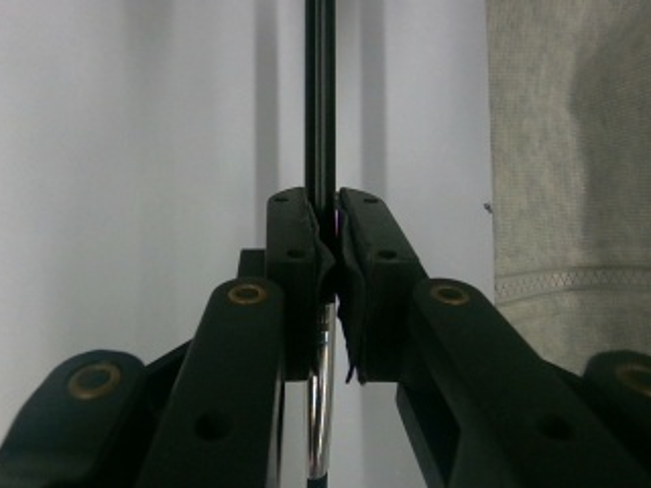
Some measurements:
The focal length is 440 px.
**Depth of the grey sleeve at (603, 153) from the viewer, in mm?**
188

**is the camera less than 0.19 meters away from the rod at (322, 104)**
Yes.

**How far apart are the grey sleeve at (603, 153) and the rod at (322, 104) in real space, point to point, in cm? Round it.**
15

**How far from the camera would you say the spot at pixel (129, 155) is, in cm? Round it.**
14

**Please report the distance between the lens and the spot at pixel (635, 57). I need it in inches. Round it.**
7

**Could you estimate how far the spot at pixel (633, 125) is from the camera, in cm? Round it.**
18

